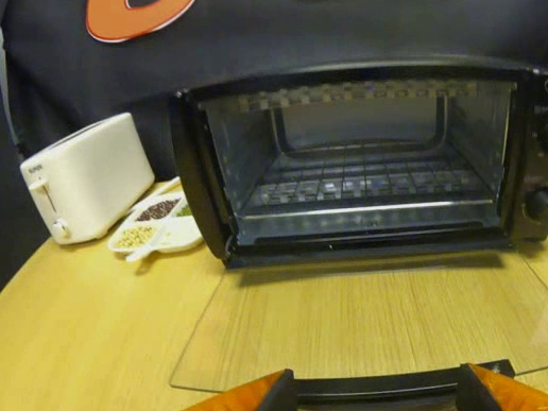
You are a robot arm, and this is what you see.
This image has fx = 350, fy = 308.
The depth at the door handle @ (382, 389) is 13.7 cm.
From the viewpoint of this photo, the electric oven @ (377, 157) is 39.2 cm away.
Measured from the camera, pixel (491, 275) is 23.0 cm away.
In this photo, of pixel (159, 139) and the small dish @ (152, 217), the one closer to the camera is the small dish @ (152, 217).
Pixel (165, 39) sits 53.3 cm from the camera.
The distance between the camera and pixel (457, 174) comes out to 29.9 cm.
